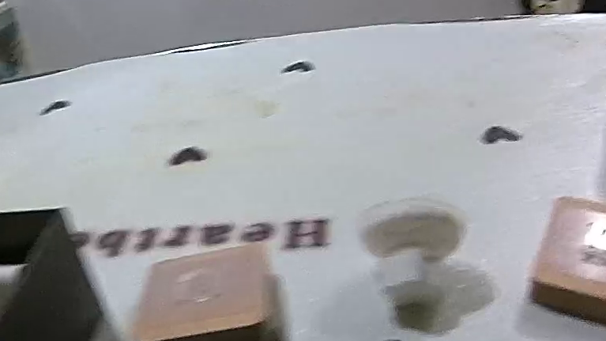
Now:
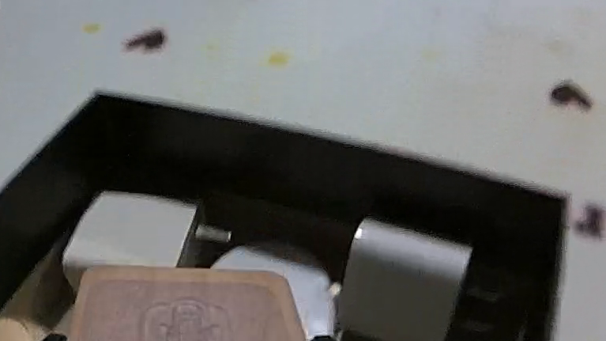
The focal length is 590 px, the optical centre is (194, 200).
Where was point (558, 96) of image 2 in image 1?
[177, 160]
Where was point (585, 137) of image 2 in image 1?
[194, 180]
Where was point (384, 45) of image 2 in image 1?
[52, 163]
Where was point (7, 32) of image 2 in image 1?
out of view
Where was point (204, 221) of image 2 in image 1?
out of view
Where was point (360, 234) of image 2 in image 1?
out of view
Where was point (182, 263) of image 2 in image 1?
out of view
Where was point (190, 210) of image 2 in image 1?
out of view
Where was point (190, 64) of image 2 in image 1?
out of view
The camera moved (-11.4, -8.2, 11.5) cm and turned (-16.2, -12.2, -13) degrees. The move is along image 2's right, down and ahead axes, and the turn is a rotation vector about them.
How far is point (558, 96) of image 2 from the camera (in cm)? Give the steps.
In image 1: (177, 160)
Lens distortion: too large to triangulate
Depth ≈ 29.6 cm
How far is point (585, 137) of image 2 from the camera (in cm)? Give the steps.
In image 1: (194, 180)
Lens distortion: too large to triangulate
Depth ≈ 27.0 cm
